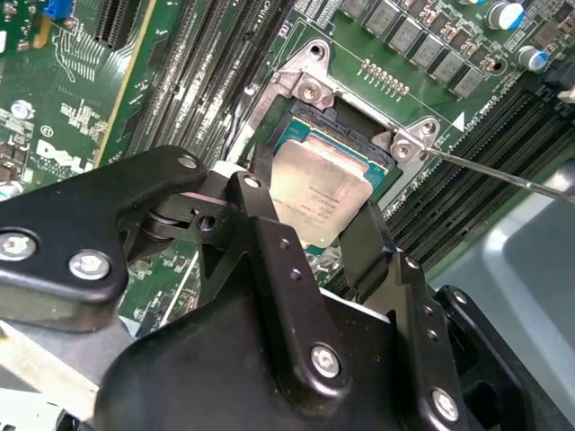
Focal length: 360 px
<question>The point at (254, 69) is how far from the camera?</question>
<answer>13.6 centimetres</answer>
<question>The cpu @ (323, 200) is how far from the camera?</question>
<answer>14.7 centimetres</answer>
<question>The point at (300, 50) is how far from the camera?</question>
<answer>13.2 centimetres</answer>
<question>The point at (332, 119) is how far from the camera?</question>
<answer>14.5 centimetres</answer>
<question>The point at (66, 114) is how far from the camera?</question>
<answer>14.9 centimetres</answer>
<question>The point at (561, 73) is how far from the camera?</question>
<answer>12.1 centimetres</answer>
